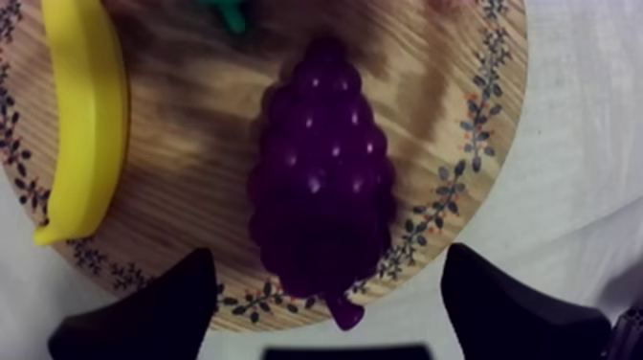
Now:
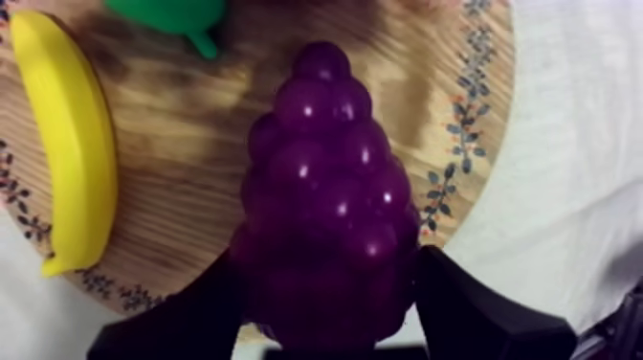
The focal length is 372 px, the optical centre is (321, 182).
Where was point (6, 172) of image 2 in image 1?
[9, 131]
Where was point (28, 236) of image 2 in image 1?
[23, 201]
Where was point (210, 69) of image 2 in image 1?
[234, 43]
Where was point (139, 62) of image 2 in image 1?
[164, 30]
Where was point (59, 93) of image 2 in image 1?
[83, 44]
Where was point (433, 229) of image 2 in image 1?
[440, 226]
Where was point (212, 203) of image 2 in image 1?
[220, 181]
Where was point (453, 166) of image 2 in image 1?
[463, 163]
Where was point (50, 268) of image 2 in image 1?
[41, 236]
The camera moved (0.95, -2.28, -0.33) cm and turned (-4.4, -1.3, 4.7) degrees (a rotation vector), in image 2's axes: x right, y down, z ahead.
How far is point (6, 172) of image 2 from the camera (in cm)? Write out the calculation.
In image 1: (9, 131)
Lens distortion: too large to triangulate
Depth ≈ 16.9 cm
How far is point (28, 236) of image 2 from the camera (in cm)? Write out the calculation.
In image 1: (23, 201)
Lens distortion: too large to triangulate
Depth ≈ 18.4 cm
